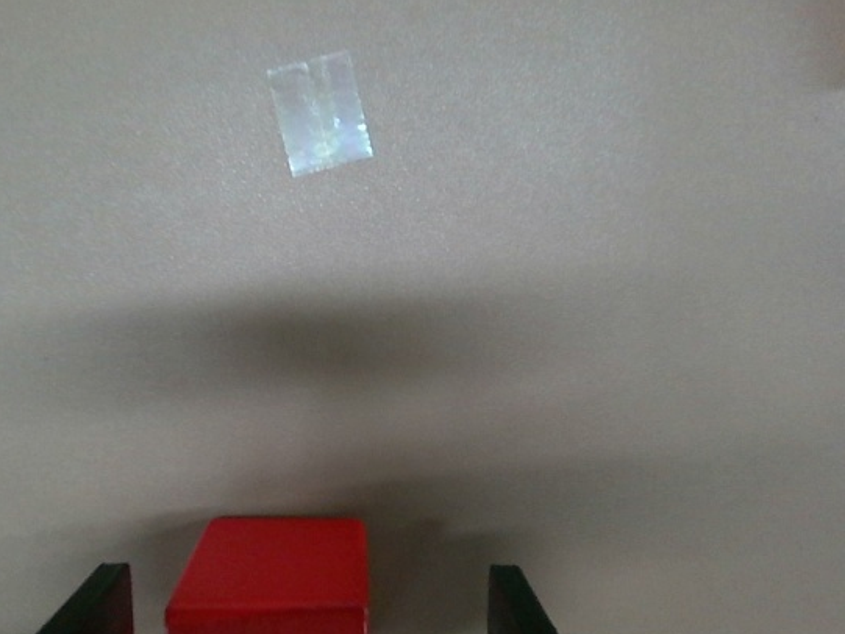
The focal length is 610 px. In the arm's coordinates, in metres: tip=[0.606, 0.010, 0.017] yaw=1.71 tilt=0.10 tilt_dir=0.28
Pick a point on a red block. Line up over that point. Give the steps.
Red block: pixel (267, 617)
Spot straight below the gripper: (312, 579)
Error right in the image ≈ -0.010 m
Error up in the image ≈ 0.002 m
Image right, in the arm's axes = (cos(yaw), sin(yaw)) = (cos(1.71), sin(1.71)) = (-0.139, 0.990)
Image up, in the arm's axes = (-sin(yaw), cos(yaw)) = (-0.990, -0.139)
Move = error right × image right + error up × image up = -0.010 × (-0.139, 0.990) + 0.002 × (-0.990, -0.139) = (-0.001, -0.010) m
Target = tip + move = (0.606, 0.010) + (-0.001, -0.010) = (0.605, 0.000) m
Distance to move = √((-0.001)² + (-0.010)²) = 0.010 m
Lined up to begin with (within 0.02 m)? 0.010 < 0.02, so yes
